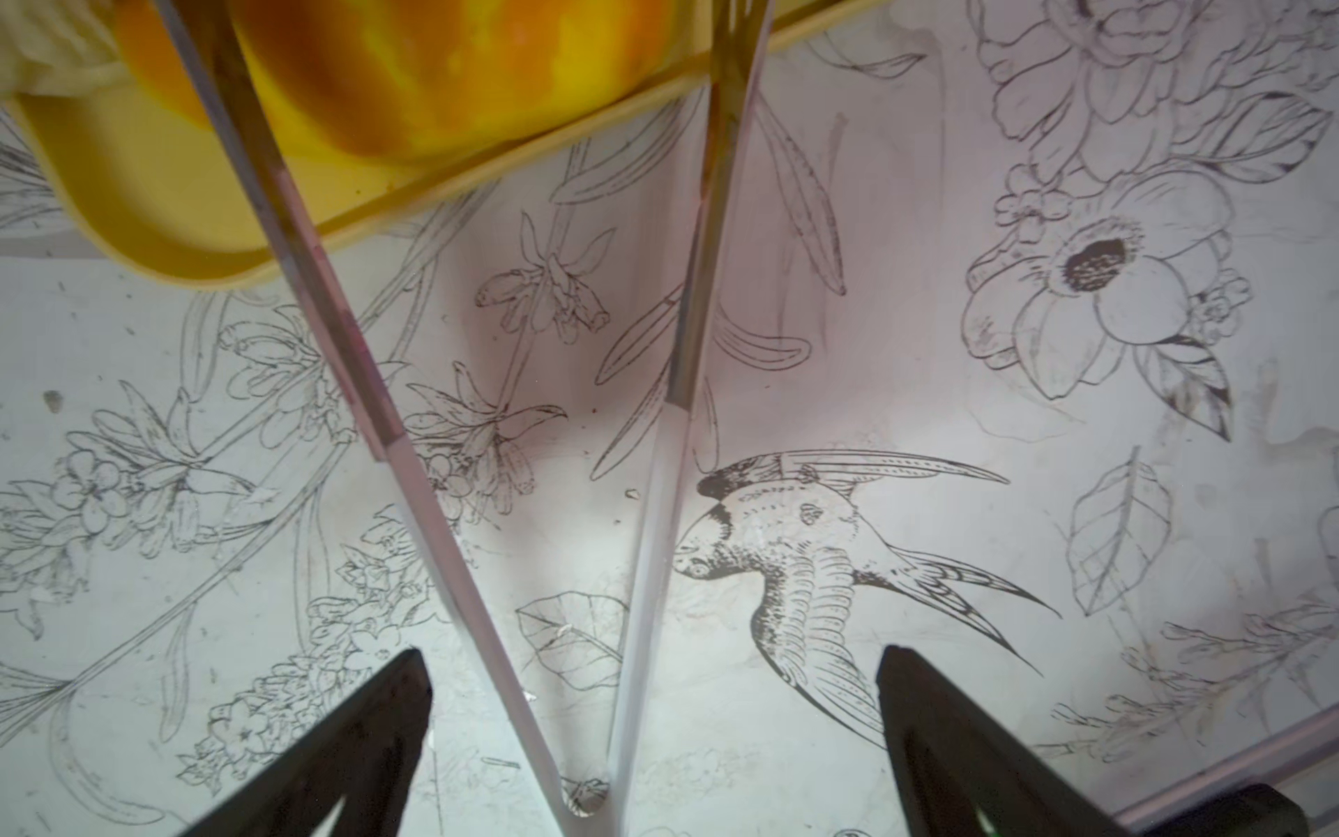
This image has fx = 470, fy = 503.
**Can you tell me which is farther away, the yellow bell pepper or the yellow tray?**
the yellow tray

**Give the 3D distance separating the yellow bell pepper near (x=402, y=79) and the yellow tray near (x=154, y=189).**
8.4 centimetres

